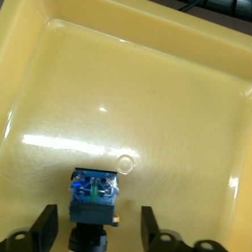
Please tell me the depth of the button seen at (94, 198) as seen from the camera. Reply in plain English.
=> Depth: 16.5 centimeters.
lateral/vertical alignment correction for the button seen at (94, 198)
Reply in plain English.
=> The move is 0.5 centimeters to the left and 1.3 centimeters up.
